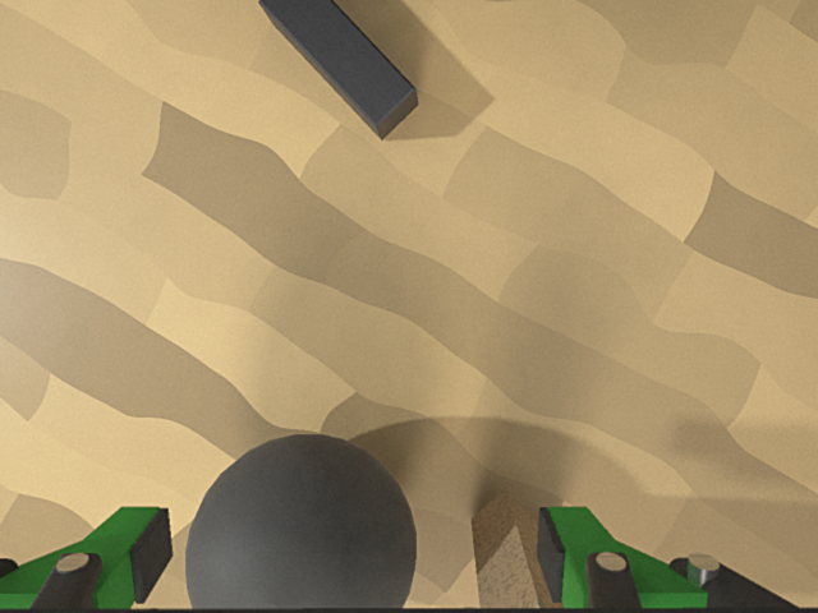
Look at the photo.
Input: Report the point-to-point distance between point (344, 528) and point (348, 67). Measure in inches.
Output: 5.3 in
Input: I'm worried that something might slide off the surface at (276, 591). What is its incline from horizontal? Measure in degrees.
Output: 9°
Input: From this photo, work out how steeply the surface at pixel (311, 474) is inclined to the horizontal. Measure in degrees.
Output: 62°
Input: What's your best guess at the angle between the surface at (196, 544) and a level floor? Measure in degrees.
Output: 54°
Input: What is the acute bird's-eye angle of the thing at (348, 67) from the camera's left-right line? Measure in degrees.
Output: 47°
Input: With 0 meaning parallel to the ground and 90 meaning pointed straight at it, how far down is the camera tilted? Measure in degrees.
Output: 86°
